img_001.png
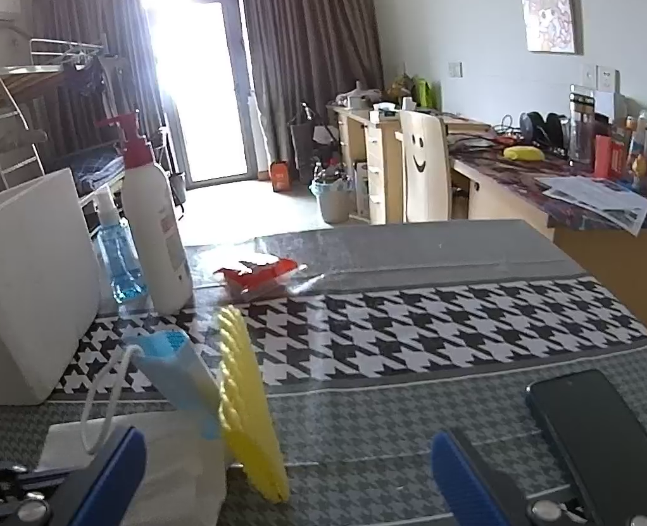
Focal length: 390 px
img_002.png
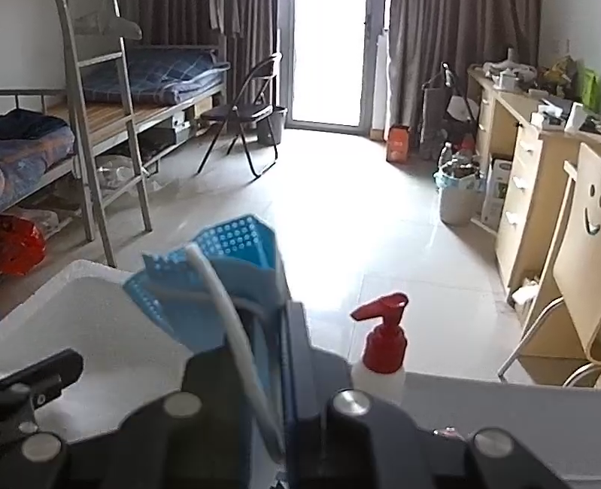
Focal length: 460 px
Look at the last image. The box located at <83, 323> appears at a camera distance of 31.0cm.
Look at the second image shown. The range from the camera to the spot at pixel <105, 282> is 30.4cm.
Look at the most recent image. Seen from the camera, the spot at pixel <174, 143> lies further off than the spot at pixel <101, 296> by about 249.3cm.
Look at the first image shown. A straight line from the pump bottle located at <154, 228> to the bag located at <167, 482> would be 21.3cm long.
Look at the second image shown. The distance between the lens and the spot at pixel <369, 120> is 342.6cm.
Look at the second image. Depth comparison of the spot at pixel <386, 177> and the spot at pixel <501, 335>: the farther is the spot at pixel <386, 177>.
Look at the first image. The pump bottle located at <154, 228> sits 29.6cm from the camera.
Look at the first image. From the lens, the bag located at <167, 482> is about 13.8cm away.
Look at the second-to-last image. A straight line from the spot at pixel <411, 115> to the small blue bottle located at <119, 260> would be 89.2cm long.
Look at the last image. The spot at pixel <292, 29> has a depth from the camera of 319.3cm.
